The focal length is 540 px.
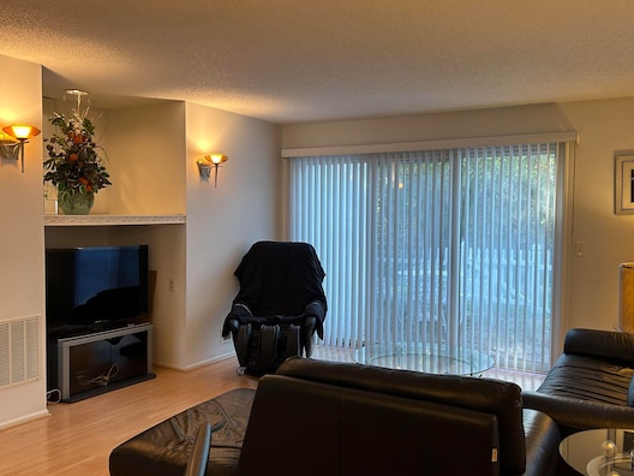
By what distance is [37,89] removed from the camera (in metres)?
3.97

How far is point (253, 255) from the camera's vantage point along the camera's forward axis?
5.74m

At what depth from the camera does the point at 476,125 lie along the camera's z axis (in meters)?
5.22

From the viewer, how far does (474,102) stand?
4904 mm

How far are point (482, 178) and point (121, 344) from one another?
144 inches

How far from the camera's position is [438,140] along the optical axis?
539cm

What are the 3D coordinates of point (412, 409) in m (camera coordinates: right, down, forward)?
(0.32, 0.58, 1.82)

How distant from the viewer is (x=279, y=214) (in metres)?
6.43

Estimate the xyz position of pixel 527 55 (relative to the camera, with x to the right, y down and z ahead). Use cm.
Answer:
(137, -119, 349)

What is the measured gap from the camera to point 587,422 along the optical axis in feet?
7.91

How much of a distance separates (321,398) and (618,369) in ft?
8.77

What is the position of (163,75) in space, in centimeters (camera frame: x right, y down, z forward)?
(-115, -123, 418)

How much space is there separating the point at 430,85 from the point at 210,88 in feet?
5.94

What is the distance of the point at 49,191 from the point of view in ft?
16.4

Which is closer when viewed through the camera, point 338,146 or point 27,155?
point 27,155

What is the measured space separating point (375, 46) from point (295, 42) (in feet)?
1.60

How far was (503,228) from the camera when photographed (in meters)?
5.09

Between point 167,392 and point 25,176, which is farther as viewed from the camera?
point 167,392

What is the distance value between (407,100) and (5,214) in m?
3.28

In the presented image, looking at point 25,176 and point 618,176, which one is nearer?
point 25,176

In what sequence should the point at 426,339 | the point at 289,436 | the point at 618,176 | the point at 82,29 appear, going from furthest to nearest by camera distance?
the point at 426,339 → the point at 618,176 → the point at 82,29 → the point at 289,436

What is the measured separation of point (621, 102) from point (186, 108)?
3906 millimetres

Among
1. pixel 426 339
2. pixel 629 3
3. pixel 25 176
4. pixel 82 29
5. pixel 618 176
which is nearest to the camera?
pixel 629 3
